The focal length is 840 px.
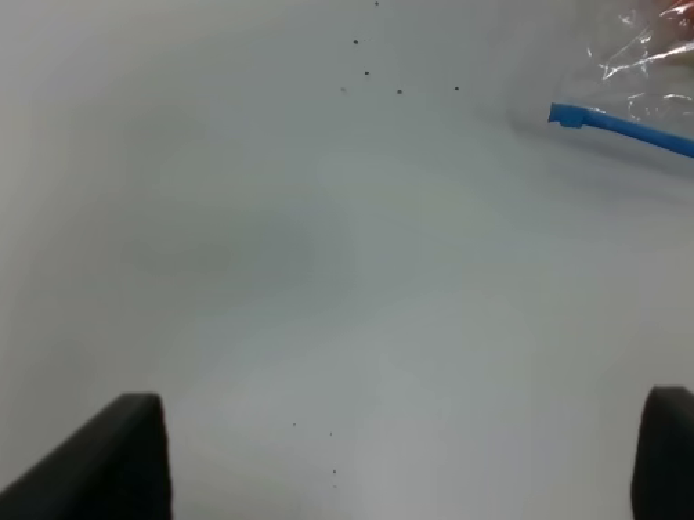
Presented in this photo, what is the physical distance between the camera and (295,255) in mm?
409

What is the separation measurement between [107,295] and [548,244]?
8.38 inches

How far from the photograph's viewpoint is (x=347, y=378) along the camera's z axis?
1.212ft

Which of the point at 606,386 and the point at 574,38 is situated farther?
the point at 574,38

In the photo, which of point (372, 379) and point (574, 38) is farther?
point (574, 38)

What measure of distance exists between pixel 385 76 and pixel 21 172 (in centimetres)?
20.2

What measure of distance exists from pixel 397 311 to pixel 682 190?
166 mm

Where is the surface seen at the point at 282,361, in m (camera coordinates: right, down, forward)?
(-0.029, 0.045, 0.375)

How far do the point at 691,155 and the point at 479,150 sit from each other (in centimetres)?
11.3

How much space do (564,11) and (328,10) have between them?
14.4 cm

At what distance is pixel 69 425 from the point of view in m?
0.360

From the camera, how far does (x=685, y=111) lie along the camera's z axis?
461 mm

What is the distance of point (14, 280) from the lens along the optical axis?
0.404 meters

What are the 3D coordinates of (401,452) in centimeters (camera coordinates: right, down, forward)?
(2.3, 8.0, 34.9)

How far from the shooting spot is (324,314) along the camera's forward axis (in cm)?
38.9

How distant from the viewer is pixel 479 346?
37.7 centimetres

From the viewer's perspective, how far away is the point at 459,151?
447 millimetres

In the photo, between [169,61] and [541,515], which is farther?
[169,61]

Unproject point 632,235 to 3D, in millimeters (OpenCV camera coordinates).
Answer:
(142, -12, 413)

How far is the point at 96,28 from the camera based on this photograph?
0.503 meters

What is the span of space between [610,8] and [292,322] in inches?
11.33
